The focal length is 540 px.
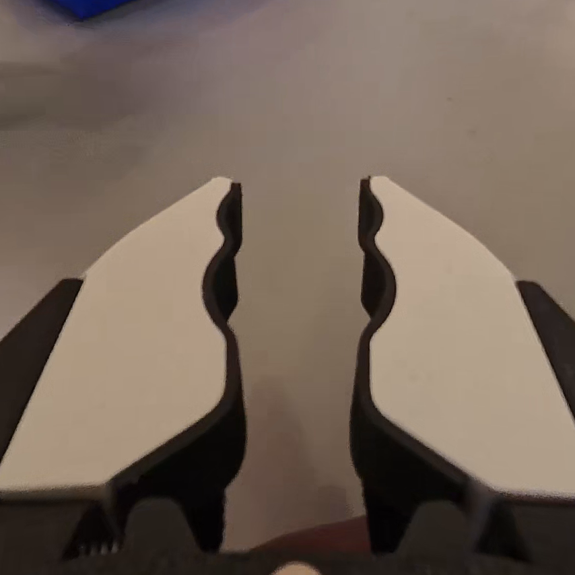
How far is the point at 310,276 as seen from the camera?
0.234 meters

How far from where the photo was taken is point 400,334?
8.4 cm

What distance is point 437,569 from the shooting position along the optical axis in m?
0.055

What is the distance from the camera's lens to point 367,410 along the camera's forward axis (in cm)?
7.3

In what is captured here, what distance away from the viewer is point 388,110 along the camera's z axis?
0.301 m

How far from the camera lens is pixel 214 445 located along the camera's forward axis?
0.241 feet

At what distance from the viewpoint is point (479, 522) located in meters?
0.066
